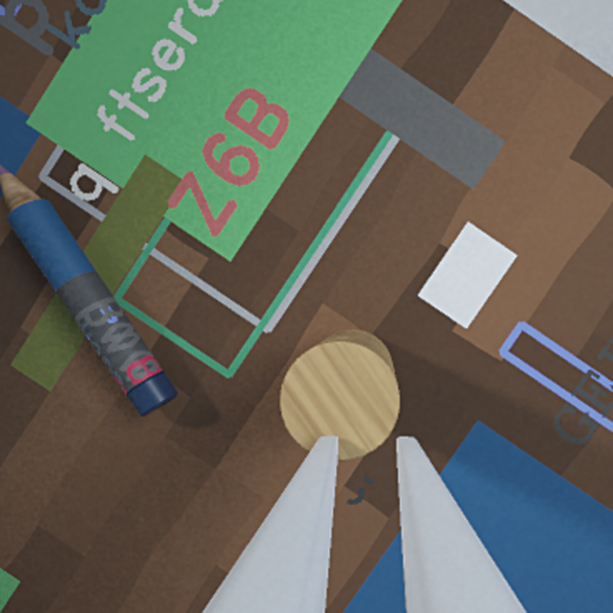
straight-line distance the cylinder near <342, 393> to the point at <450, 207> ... 11.7 cm
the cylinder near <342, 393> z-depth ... 16.5 cm
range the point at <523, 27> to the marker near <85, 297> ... 21.4 cm
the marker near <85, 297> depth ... 24.7 cm
